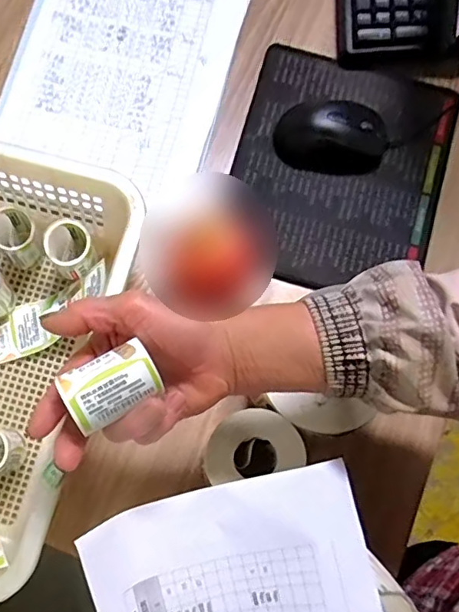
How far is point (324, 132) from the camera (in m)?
0.528
